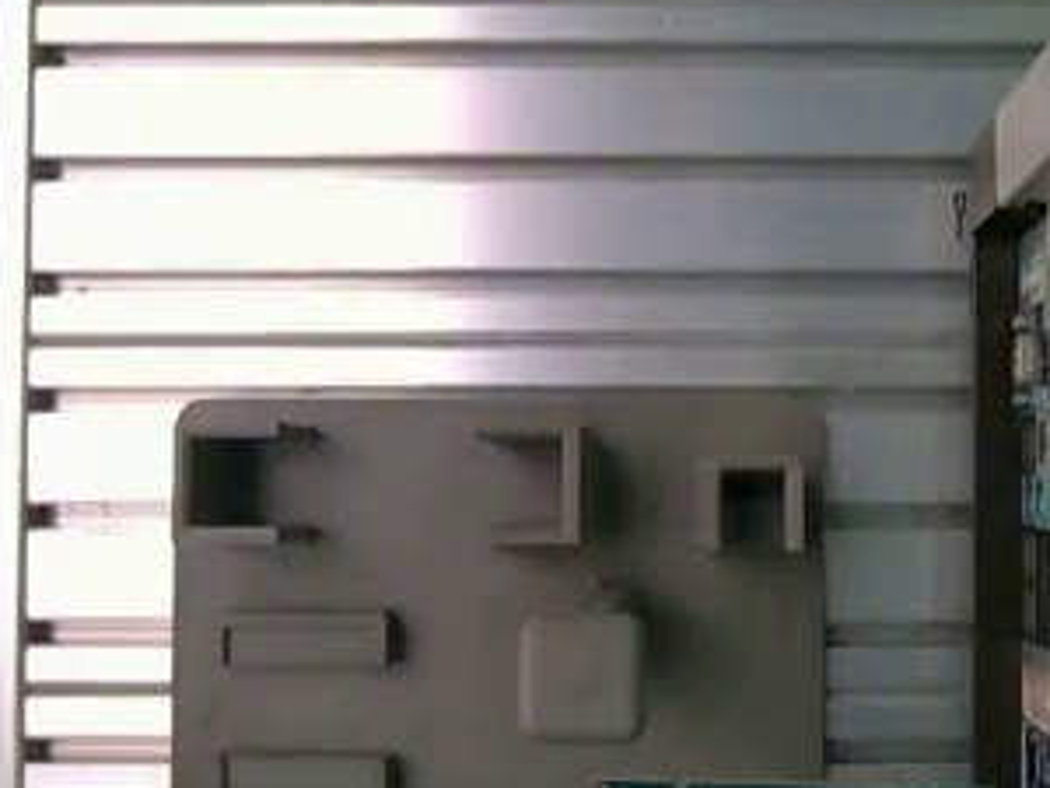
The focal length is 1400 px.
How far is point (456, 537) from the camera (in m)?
0.467
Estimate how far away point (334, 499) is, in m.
0.468
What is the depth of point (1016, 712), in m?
0.454
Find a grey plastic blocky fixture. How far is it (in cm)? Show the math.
Location: (470, 604)
Opposite edges: (176, 705), (824, 705)
Span in the image = 824 - 176 = 648 px
Real span ≈ 21.7 cm
Distance = focal length * real span / span in the image = 1400 * 21.7 / 648 = 46.9 cm
